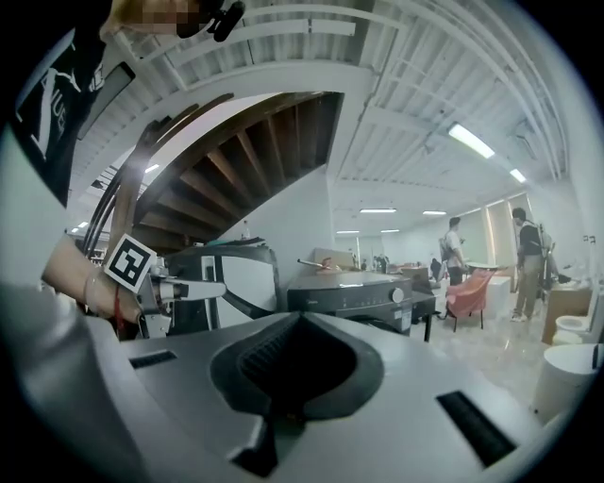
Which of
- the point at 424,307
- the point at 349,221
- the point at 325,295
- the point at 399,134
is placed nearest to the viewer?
the point at 325,295

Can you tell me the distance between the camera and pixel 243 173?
55.84 inches

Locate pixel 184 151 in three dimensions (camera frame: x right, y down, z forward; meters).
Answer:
(-0.942, -0.731, 0.803)

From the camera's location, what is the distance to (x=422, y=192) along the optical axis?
316.6 cm

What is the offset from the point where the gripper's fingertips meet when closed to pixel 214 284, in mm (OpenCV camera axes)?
(-141, 15, 103)

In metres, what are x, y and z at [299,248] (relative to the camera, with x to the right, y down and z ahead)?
(-0.059, 0.073, 2.075)

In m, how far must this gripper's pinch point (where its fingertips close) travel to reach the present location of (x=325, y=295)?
0.491

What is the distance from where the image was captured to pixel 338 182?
2842 mm

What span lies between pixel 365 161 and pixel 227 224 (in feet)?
8.575

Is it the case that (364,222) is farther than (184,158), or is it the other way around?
(364,222)

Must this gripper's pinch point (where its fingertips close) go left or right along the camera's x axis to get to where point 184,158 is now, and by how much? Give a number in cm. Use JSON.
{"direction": "left", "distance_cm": 90.9}

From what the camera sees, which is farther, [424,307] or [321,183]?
[321,183]

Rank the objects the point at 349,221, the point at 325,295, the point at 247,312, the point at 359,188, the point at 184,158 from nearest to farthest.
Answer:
the point at 325,295 → the point at 247,312 → the point at 184,158 → the point at 359,188 → the point at 349,221

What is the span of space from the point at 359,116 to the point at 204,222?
2.155 meters

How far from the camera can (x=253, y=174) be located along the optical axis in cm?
146.1

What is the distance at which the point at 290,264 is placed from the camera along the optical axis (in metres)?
2.033

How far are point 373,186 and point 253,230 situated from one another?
109.04 inches

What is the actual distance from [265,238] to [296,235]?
0.460 meters

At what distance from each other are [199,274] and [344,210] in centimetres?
436.2

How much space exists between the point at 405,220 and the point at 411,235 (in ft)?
2.460

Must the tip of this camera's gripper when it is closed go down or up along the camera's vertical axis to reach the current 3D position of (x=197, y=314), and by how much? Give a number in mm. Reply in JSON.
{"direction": "down", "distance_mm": 85}

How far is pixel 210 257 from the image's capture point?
2.202 ft

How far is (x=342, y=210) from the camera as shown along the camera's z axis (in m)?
4.390

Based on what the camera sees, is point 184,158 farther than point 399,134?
No

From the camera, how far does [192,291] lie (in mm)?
176

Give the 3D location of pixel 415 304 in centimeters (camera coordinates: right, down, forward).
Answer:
(98.7, 53.5, 100.2)

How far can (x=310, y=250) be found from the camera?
6.872 ft
